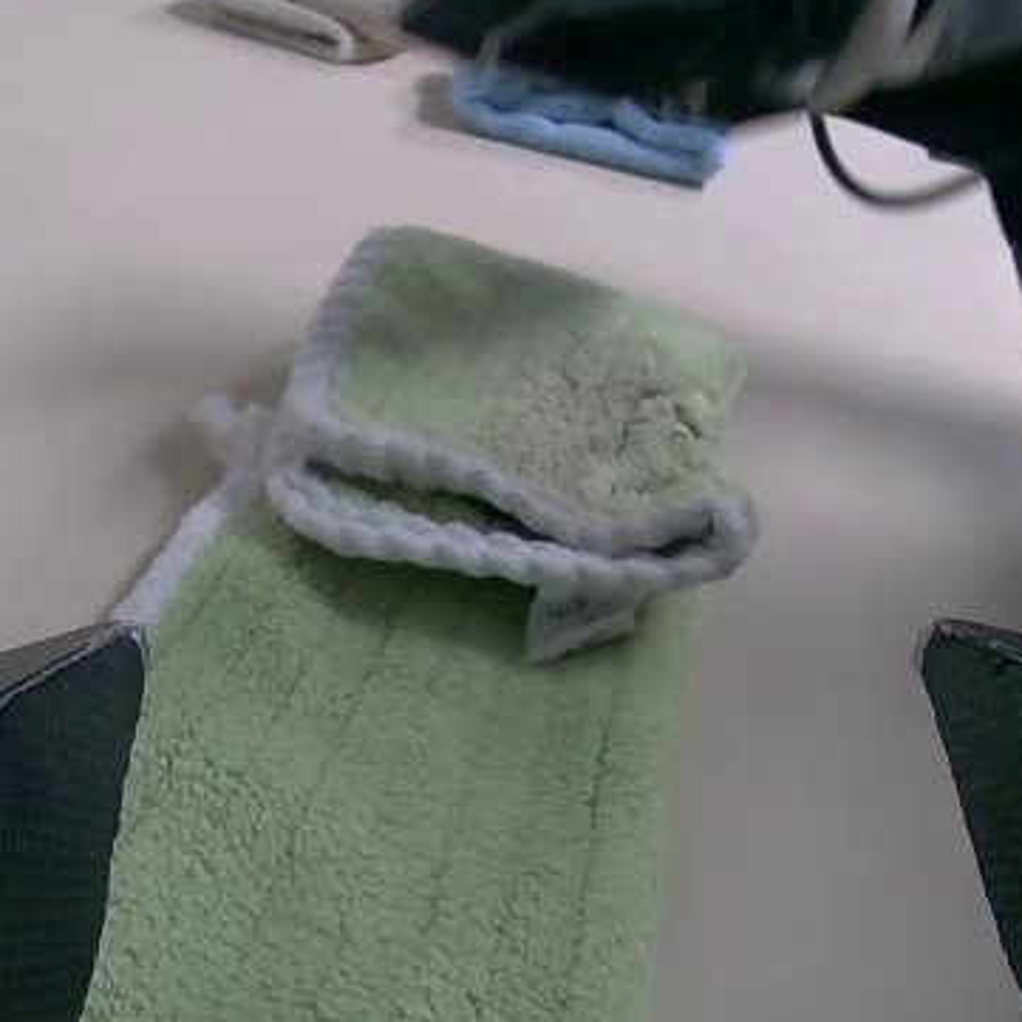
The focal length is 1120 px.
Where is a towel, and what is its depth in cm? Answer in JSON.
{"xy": [502, 103], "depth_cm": 57.7}
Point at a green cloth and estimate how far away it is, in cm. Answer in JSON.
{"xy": [363, 1012], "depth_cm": 16.6}
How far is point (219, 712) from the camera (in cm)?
20.7
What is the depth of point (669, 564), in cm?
22.8
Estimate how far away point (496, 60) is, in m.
0.241
